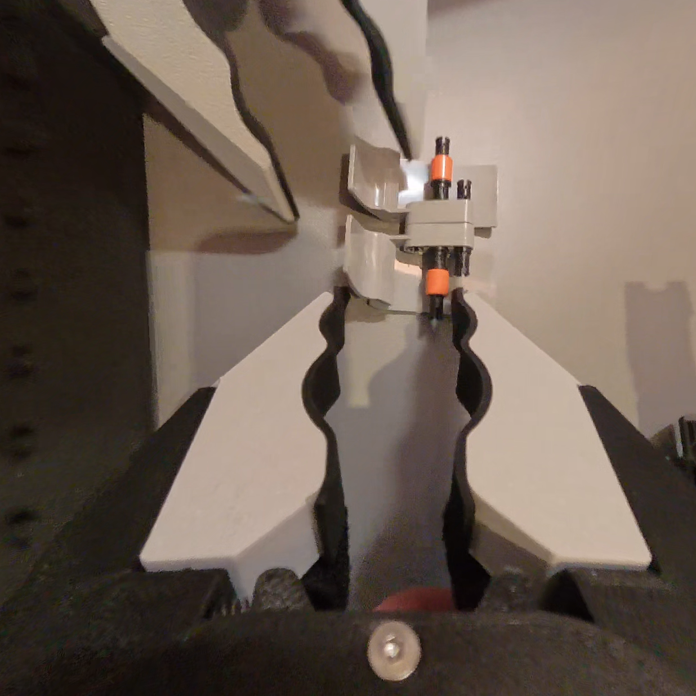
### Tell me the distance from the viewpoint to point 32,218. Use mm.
Its depth is about 140 millimeters.

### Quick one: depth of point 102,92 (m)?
Around 0.152 meters.

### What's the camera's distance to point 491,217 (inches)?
Estimated at 6.1 inches.

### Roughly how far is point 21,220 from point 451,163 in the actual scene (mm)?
Close to 130 millimeters.

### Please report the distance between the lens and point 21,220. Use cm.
I'd say 14.0 centimeters.

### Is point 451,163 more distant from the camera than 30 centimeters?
no

